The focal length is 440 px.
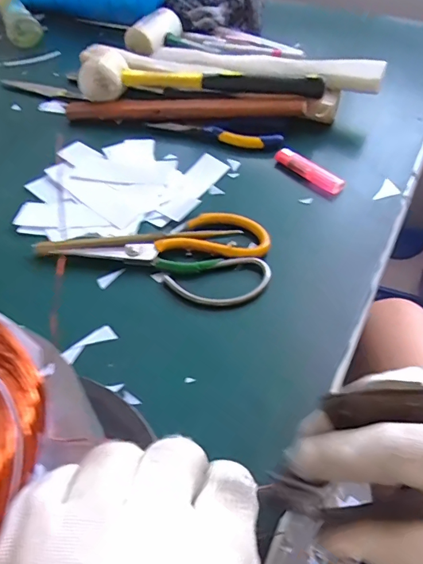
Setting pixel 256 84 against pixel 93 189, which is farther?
pixel 256 84

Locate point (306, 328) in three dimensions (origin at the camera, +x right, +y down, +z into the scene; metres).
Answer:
(0.076, 0.037, 0.354)

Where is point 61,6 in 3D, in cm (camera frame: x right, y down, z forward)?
(-25.3, -46.2, 73.8)

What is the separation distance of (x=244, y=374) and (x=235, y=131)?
0.290 meters

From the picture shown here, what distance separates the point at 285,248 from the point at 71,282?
0.192 m

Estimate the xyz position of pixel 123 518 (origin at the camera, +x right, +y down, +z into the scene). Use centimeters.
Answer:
(-2.7, 7.2, 13.4)

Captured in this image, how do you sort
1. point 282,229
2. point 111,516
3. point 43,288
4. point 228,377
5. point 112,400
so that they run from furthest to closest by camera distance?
point 282,229 → point 43,288 → point 228,377 → point 112,400 → point 111,516

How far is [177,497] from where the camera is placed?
0.141m

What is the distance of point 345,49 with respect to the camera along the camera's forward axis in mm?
735

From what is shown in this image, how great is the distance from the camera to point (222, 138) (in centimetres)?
49.4

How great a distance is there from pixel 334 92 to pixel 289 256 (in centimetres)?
23.9

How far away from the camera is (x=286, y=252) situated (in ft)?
1.308

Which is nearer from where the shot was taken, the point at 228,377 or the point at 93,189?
the point at 228,377

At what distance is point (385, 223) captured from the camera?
414 millimetres

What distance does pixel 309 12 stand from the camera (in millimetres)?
740

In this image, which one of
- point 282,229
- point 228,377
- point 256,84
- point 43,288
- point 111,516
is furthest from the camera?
point 256,84

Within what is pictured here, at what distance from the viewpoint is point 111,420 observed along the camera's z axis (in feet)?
0.936

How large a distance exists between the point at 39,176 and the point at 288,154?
0.870 feet

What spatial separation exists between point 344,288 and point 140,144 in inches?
10.78

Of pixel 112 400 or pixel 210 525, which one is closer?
pixel 210 525

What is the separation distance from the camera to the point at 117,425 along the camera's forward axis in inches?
11.15

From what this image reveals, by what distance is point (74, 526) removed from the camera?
0.130 m

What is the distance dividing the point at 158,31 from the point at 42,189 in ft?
1.059
